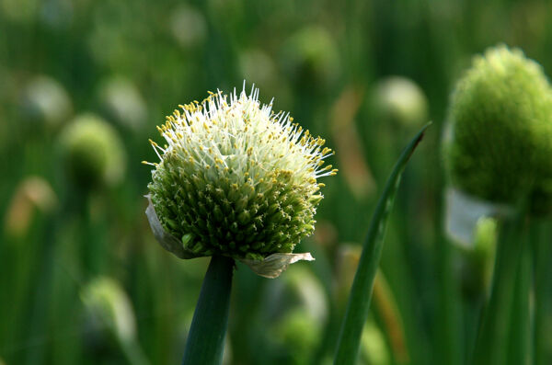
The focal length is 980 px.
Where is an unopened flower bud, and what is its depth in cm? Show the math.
Location: (92, 152)
Edge pixels: (77, 117), (107, 185)
Apparent size = sqrt((107 - 77)^2 + (185 - 117)^2) = 74 px
Physical size: about 4.1 cm
Depth = focal length * physical size / apparent size = 980 * 4.1 / 74 = 54.3 cm
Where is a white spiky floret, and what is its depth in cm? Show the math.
Location: (236, 177)
Edge pixels: (155, 152), (319, 199)
Apparent size = sqrt((319 - 155)^2 + (199 - 152)^2) = 171 px
Physical size: about 4.9 cm
Depth = focal length * physical size / apparent size = 980 * 4.9 / 171 = 28.1 cm
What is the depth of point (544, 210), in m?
0.34
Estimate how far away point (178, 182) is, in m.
0.28
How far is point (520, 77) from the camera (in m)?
0.34
